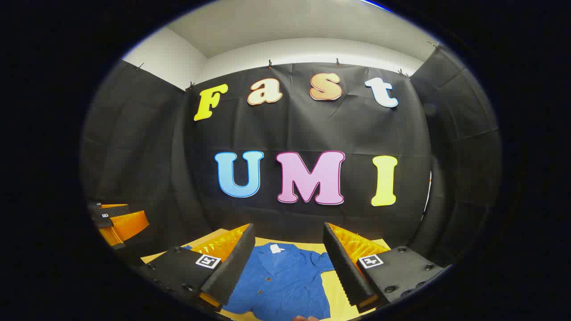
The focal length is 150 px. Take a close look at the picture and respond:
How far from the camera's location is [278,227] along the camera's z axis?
788 millimetres

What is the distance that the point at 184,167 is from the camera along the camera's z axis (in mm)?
824

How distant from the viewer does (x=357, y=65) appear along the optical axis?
67.0cm

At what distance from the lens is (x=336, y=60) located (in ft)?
2.359

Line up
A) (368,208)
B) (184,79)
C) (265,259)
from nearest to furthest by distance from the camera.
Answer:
1. (265,259)
2. (368,208)
3. (184,79)

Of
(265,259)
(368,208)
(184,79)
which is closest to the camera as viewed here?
(265,259)

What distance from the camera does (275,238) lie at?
0.803 m

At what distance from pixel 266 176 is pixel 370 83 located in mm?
939

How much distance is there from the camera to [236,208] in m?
0.851

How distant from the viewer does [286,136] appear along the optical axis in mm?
763

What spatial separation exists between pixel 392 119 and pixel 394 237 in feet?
2.714

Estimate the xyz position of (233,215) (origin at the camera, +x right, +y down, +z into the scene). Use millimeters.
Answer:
(-362, 395, 864)

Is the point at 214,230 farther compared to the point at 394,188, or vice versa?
the point at 214,230

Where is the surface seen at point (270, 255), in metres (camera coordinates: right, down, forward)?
(-0.085, 0.543, 0.603)

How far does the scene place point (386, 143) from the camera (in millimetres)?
640

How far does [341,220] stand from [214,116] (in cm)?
110.6

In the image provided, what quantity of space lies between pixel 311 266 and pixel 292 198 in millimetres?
425

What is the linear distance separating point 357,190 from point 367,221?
227mm

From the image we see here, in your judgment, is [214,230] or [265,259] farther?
[214,230]

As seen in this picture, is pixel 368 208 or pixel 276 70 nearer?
pixel 368 208

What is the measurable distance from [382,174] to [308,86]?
2.323 feet

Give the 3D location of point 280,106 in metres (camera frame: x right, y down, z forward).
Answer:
(-0.037, -0.377, 0.770)

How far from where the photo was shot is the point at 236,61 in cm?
87.3
